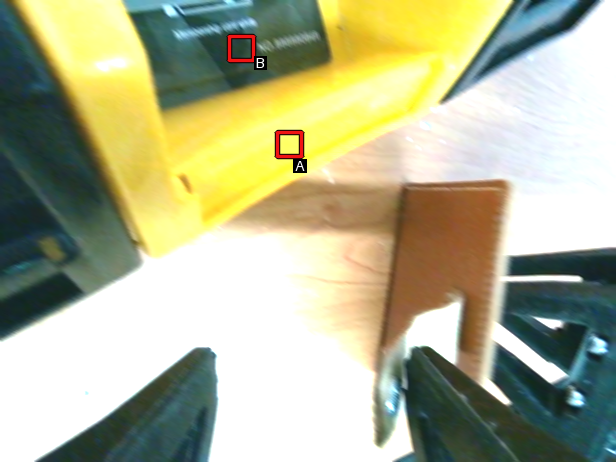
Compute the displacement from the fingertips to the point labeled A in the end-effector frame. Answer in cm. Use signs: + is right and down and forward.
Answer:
[-0.6, -5.0, +3.3]
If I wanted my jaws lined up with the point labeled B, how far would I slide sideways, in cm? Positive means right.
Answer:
-2.4
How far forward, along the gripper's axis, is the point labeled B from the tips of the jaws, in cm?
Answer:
7.0
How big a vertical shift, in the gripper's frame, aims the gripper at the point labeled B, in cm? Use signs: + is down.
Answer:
-7.5
